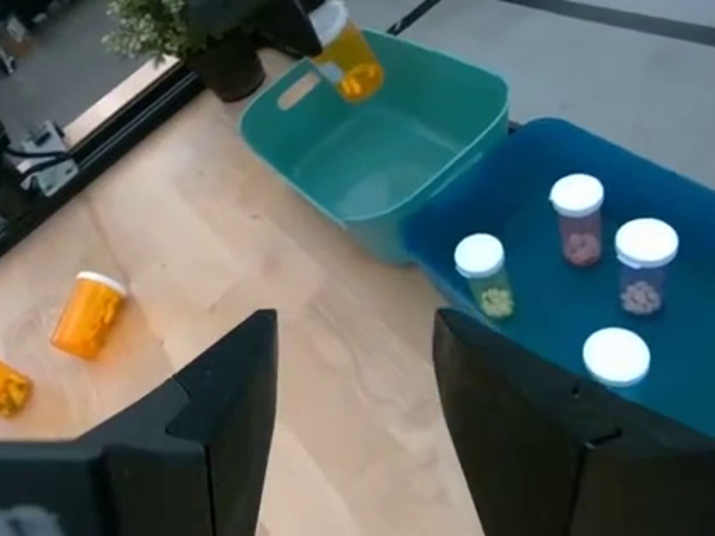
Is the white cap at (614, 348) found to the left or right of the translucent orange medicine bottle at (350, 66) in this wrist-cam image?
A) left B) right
B)
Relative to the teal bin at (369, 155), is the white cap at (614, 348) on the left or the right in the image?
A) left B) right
B)
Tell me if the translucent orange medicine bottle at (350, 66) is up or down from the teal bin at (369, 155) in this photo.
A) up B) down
A)
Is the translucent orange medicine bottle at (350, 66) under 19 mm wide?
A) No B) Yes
A)
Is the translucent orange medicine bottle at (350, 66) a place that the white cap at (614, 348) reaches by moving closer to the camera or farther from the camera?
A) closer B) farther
B)
